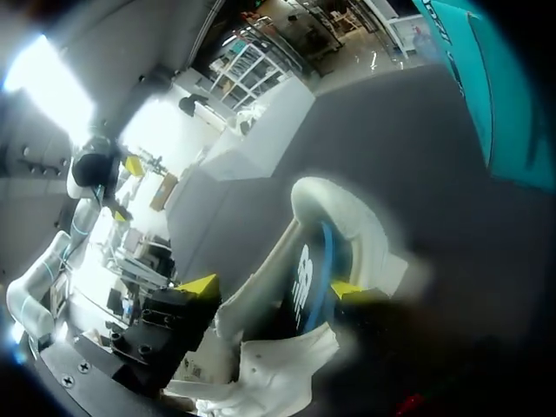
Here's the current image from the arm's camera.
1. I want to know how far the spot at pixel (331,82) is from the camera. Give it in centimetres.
243.7cm
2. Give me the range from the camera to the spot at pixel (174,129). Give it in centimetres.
378.9cm
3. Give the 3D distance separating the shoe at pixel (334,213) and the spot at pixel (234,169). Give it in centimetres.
40.6cm
